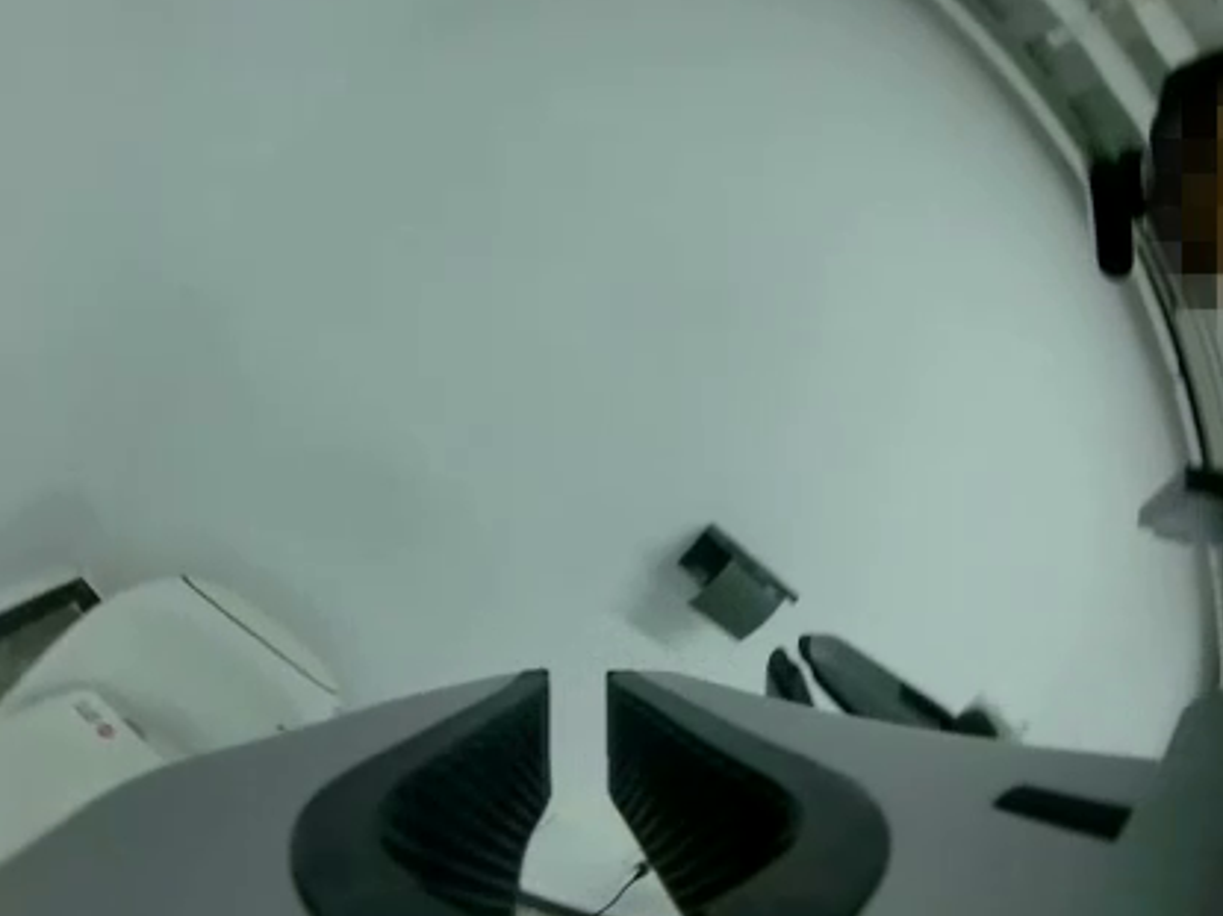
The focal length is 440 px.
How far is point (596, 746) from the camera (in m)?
0.814
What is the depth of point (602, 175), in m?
0.706
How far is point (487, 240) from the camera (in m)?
0.700
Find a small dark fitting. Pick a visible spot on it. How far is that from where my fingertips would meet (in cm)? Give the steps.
Where the fingertips would meet: pixel (618, 673), depth ≈ 11.0 cm
Small dark fitting: pixel (735, 581), depth ≈ 70.2 cm
Forward = object depth - fingertip depth = 70.2 - 11.0 = 59.2 cm
Right of the fingertips ≈ 23.5 cm
Down from the fingertips ≈ 13.3 cm
Total distance = √(forward² + right² + down²) = √(59.2² + 23.5² + 13.3²) = 65.1 cm
